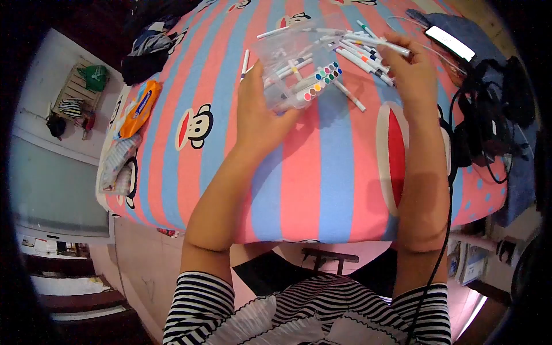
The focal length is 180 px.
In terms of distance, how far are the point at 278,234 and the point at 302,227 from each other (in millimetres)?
46

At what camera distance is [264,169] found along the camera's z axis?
0.30m

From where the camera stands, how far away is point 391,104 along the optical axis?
0.25m

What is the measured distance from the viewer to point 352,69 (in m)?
0.28

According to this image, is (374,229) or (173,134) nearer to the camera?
(374,229)

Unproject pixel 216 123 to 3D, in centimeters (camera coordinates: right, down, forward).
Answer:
(-12.6, -10.1, 34.4)

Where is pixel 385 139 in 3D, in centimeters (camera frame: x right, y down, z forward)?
(17.4, -5.2, 24.5)

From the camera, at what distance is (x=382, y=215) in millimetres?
244

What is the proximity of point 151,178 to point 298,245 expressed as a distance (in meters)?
0.78

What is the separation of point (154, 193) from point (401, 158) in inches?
20.68

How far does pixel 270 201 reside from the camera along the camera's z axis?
28.8 centimetres

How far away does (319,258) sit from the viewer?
768 millimetres

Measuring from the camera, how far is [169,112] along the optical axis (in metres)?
0.39

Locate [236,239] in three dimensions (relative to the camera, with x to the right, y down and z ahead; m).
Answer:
(-0.079, 0.131, 0.321)

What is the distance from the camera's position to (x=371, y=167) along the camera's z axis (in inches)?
9.70

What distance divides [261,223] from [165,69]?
2.011ft

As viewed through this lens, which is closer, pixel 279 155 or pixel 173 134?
pixel 279 155

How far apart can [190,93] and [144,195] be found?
0.955ft

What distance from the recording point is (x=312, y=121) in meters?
0.28

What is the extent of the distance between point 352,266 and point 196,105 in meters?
0.90
